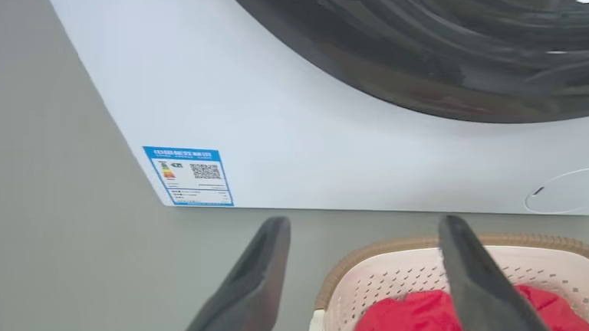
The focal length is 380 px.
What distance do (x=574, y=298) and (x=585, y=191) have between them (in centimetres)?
14.5

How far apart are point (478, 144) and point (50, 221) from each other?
0.495 meters

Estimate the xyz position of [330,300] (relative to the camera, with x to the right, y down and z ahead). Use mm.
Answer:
(28, 106, 293)

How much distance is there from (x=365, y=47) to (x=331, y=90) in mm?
66

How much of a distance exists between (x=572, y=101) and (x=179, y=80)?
1.002 ft

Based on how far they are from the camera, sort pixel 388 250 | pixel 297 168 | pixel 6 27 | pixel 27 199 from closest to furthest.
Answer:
pixel 388 250 < pixel 297 168 < pixel 27 199 < pixel 6 27

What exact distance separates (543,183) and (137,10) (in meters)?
0.416

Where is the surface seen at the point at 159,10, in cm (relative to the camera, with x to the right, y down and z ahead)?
(-8.6, -10.1, 26.4)

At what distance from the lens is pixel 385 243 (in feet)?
1.029

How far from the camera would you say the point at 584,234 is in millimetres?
437

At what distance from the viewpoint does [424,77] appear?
253mm

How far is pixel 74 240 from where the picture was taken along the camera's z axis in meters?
0.484

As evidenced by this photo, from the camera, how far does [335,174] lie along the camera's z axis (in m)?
0.404

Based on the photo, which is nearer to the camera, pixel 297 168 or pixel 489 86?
pixel 489 86

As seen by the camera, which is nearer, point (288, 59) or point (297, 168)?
point (288, 59)

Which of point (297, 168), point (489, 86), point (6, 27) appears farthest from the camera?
point (6, 27)

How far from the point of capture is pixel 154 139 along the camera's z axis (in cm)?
38.4

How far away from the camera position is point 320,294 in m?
0.294

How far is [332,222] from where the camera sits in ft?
1.552

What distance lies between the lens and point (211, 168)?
1.365 feet

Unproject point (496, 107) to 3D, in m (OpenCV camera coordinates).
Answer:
(0.154, -0.045, 0.266)

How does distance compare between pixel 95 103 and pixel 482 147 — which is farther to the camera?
pixel 95 103

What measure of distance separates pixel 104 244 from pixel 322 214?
253 millimetres
